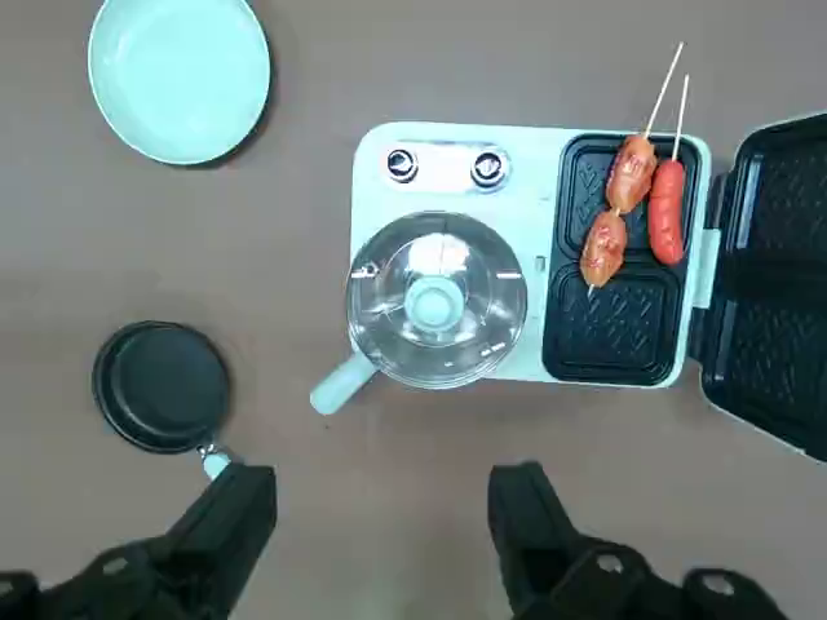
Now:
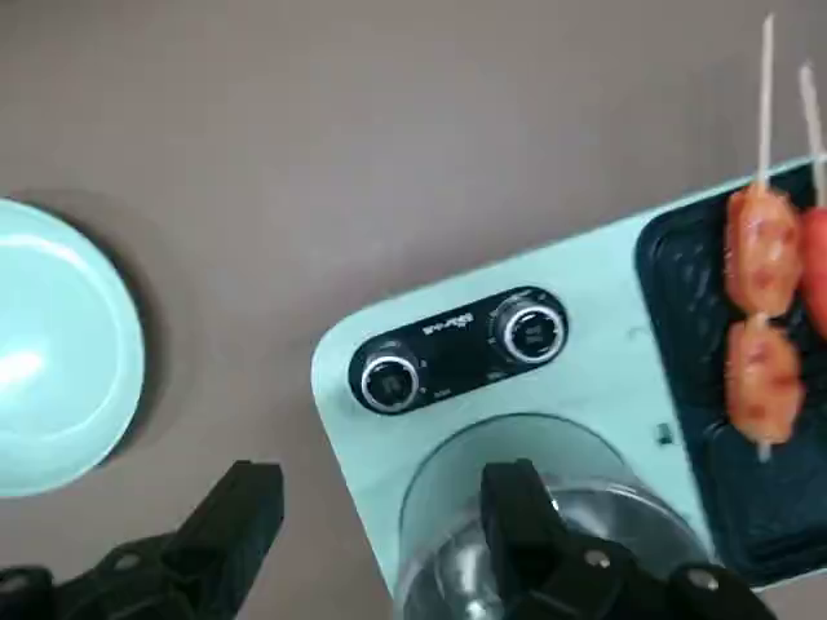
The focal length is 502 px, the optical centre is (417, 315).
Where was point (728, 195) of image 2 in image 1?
[625, 137]
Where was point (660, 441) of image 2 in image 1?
[539, 268]
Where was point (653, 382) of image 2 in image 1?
[545, 229]
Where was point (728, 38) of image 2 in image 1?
[677, 58]
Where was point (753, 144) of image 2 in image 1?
[668, 129]
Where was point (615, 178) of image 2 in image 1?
[578, 116]
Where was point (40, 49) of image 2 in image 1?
out of view
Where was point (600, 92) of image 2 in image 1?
[590, 60]
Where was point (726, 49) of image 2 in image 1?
[673, 65]
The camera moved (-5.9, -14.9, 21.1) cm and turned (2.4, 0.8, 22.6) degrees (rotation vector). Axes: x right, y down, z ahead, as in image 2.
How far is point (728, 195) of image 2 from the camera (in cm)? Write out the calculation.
Match in image 1: (625, 137)
Lens distortion: small
Without the rotation = (625, 137) rotated by (-2.4, -0.8, -22.6) degrees = (535, 98)
Disparity in x = 535 − 728 = -193 px
Pixels from centre = 535 − 417 = 118 px
Depth = (focal length × move right − pixels from centre × move ahead) ÷ disparity = (502 × (-5.9) − 118 × 21.1) ÷ (-193) = (-2961.8 − 2489.8) ÷ (-193) = -5451.6 ÷ (-193) = 28.2 cm
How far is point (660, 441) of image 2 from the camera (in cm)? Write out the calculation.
Match in image 1: (539, 268)
Lens distortion: small
Without the rotation = (539, 268) rotated by (-2.4, -0.8, -22.6) degrees = (508, 247)
Disparity in y = 247 − 441 = -194 px
Pixels from centre = 247 − 315 = -68 px
Depth = (focal length × move down − pixels from centre × move ahead) ÷ disparity = (502 × (-14.9) − (-68) × 21.1) ÷ (-194) = (-7479.8 − (-1434.8)) ÷ (-194) = -6045 ÷ (-194) = 31.2 cm
